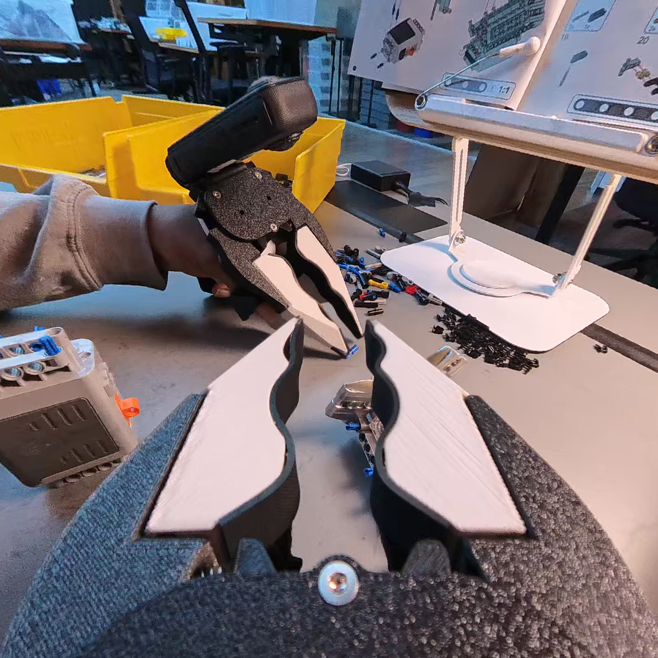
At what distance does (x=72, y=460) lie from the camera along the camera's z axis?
184 millimetres

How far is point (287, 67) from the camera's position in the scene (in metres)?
3.874

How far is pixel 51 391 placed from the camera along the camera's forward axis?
0.524 ft

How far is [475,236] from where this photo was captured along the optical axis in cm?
52.5

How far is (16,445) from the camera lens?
0.166 meters

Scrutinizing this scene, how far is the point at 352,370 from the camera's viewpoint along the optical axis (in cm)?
28.4

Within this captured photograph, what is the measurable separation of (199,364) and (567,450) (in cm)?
27.9

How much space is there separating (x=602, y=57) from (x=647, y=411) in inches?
10.16

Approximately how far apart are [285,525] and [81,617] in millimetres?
35

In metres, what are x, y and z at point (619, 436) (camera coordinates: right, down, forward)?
(0.210, 0.079, 0.237)

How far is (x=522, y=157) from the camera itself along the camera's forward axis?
227.1 centimetres

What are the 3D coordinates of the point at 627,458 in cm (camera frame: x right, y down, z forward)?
(20.4, 9.0, 22.3)

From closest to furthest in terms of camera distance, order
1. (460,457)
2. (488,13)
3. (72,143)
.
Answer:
(460,457) → (488,13) → (72,143)

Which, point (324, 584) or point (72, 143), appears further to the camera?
point (72, 143)

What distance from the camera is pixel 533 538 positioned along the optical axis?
5.7 cm

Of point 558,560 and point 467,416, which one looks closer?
point 558,560

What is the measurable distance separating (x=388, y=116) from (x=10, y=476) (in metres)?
5.855

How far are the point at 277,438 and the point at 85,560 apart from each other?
4.0 centimetres

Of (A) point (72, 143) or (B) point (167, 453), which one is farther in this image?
(A) point (72, 143)

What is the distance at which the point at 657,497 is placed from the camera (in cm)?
20.0

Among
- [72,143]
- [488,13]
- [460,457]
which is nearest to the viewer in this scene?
[460,457]

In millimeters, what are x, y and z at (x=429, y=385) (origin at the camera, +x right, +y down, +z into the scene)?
(29, 17, 98)

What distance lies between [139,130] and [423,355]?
1.549ft
